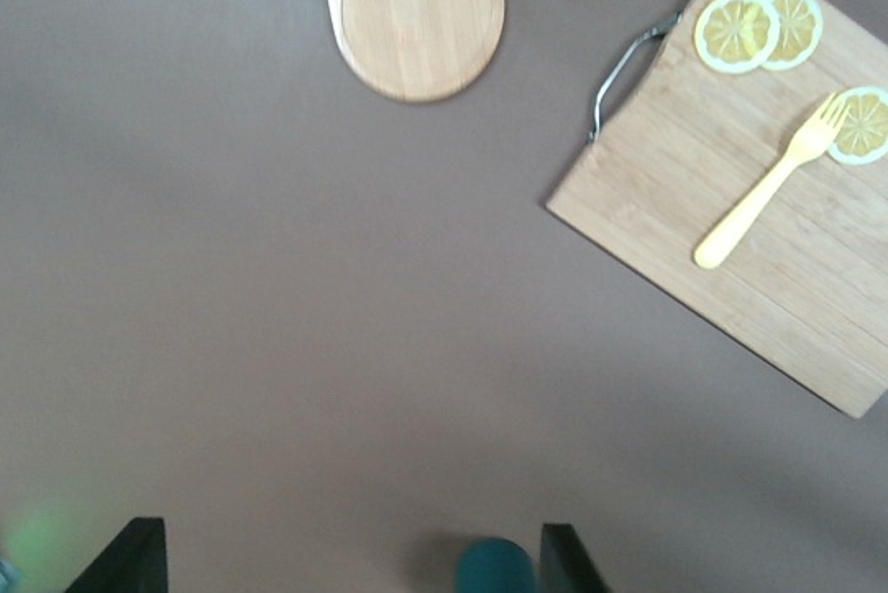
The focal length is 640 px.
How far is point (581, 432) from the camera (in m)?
0.581
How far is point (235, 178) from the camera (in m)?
0.551
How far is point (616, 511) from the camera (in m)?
0.597
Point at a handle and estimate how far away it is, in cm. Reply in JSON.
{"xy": [719, 243], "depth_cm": 51.2}
